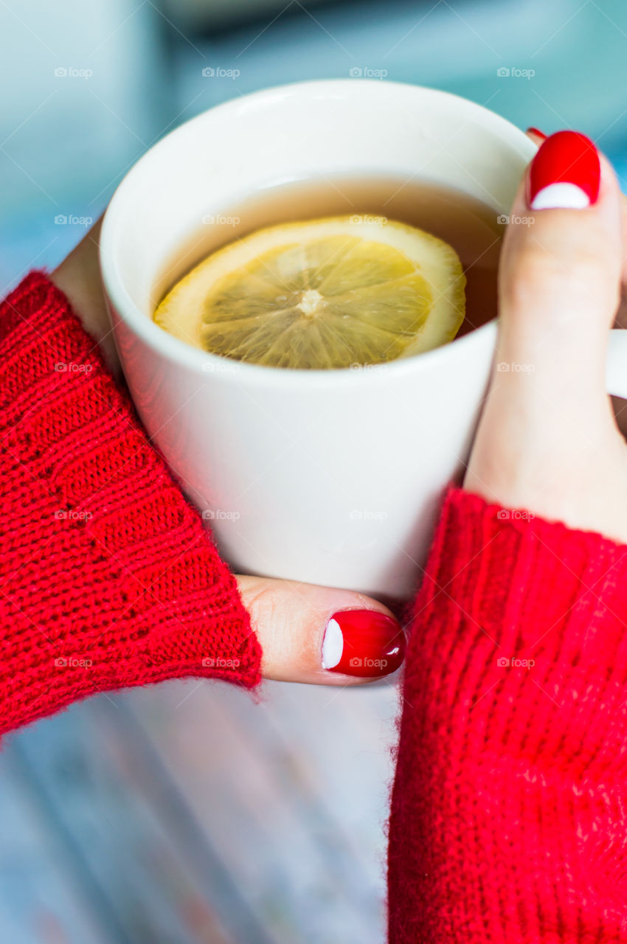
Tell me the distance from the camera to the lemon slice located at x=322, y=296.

Approximately 279 mm

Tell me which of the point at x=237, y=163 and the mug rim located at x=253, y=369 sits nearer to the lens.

The mug rim located at x=253, y=369

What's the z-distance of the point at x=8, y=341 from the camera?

Approximately 293 mm

